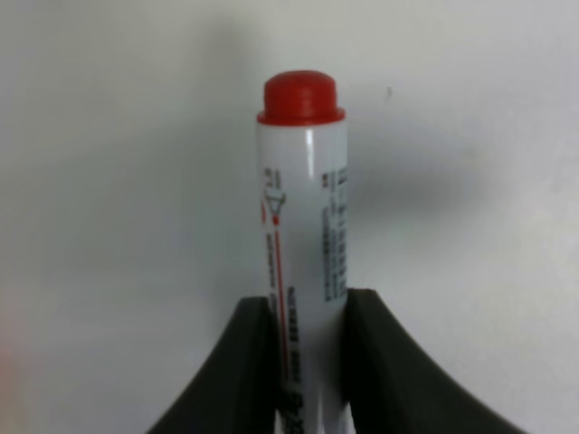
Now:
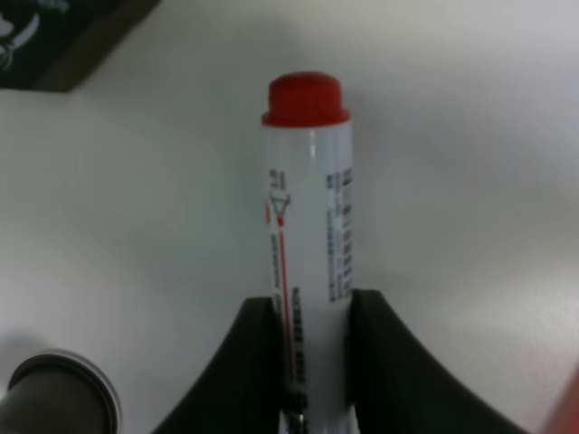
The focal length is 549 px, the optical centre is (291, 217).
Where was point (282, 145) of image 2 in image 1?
moved
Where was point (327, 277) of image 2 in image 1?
moved
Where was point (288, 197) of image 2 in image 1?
moved
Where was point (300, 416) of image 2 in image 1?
moved
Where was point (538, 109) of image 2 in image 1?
out of view
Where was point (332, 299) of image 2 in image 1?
moved
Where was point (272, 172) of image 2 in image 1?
moved
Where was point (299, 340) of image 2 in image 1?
moved
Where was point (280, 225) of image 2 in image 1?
moved
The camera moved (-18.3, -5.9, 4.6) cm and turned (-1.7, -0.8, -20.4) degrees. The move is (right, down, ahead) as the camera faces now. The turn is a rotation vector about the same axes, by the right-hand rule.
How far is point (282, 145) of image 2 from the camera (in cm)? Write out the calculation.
In image 1: it moved, so can't triangulate
Depth ~ 9.2 cm
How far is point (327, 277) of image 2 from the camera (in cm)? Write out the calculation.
In image 1: it moved, so can't triangulate
Depth ~ 9.8 cm
